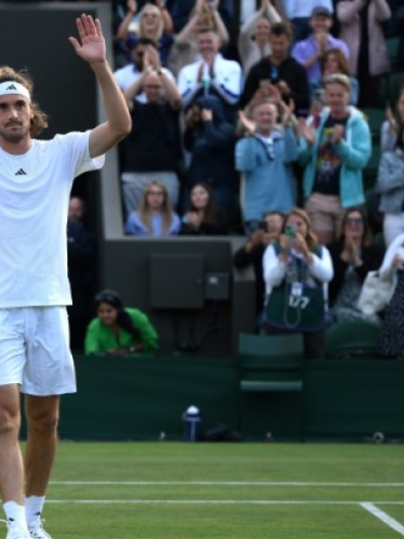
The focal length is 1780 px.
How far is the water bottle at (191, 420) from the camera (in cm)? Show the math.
Opposite edges: (190, 405), (193, 441)
Physical span ~ 36.9 cm
Apparent span = sqrt((193 - 190)**2 + (441 - 405)**2) = 36 px
Depth = focal length * physical span / apparent span = 1780 * 36.9 / 36 = 1824.5 cm
